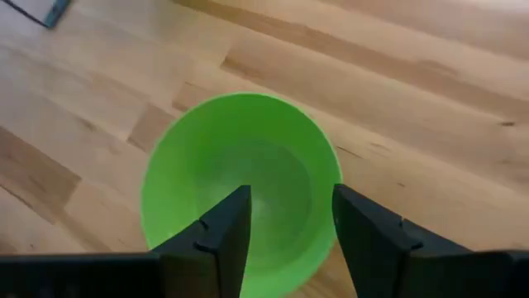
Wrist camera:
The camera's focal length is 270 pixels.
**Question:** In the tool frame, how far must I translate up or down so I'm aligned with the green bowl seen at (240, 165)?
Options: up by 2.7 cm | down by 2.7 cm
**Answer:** down by 2.7 cm

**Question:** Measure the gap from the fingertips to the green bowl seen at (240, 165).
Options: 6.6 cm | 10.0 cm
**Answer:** 10.0 cm

